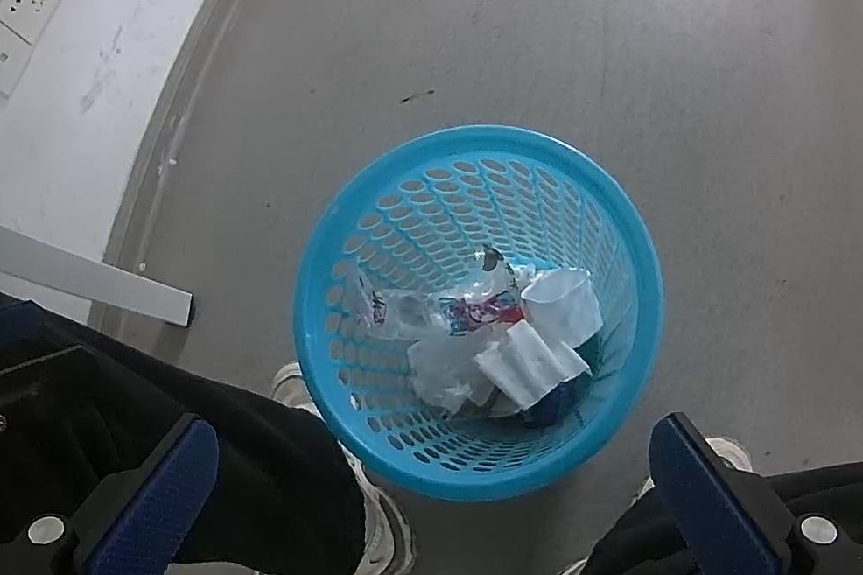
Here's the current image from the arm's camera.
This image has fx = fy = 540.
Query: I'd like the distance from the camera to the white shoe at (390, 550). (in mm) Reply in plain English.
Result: In camera coordinates, the white shoe at (390, 550) has a depth of 523 mm.
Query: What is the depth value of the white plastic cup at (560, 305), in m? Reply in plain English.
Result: In this image, the depth of the white plastic cup at (560, 305) is roughly 0.486 m.
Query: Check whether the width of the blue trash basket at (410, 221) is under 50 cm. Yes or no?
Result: Yes.
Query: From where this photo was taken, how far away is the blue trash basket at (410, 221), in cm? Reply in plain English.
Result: From the lens, the blue trash basket at (410, 221) is about 47.6 cm away.
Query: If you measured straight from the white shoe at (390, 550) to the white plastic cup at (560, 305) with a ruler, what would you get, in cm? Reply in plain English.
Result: The vector from the white shoe at (390, 550) to the white plastic cup at (560, 305) has a length of 31.5 cm.
